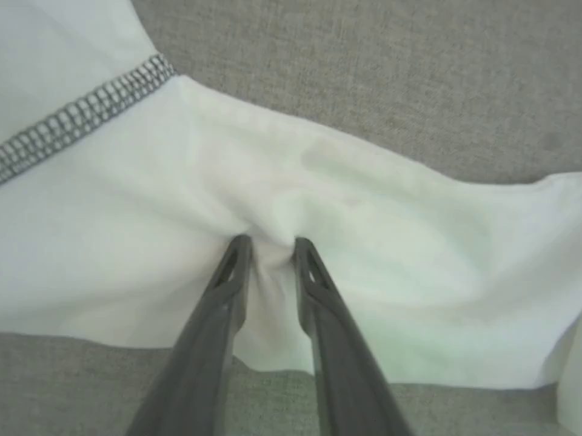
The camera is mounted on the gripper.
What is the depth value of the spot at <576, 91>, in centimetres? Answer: 14.5 cm
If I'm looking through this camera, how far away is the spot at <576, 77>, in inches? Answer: 5.7 in
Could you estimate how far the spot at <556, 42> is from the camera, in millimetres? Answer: 140 mm
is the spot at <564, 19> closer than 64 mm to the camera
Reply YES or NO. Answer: NO
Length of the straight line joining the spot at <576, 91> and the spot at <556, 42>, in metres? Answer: 0.025 m
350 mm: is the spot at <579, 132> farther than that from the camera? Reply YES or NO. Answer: NO
